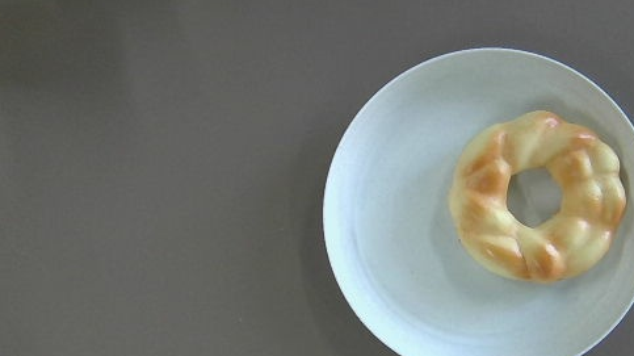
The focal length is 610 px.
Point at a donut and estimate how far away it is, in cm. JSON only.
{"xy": [554, 251], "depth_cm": 36.5}
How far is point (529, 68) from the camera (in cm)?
37.8
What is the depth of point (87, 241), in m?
0.398
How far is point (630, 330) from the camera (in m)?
0.384
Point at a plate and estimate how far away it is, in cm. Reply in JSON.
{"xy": [460, 321], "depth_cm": 38.5}
